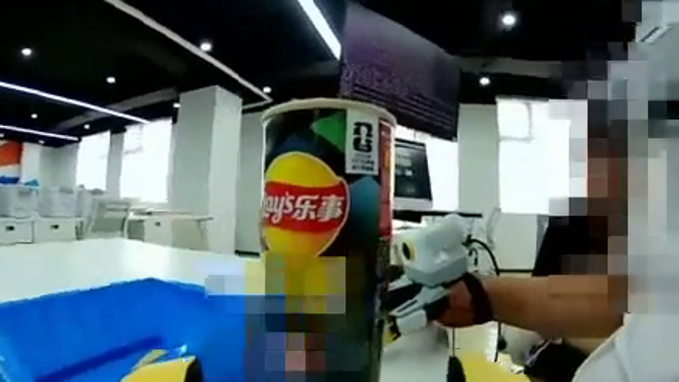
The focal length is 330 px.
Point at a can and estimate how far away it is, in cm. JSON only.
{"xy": [329, 146], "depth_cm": 13.1}
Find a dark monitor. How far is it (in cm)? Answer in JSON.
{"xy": [394, 69], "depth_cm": 99.9}
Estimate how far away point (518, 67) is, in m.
3.453
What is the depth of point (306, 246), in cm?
13.1
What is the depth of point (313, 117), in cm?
13.1
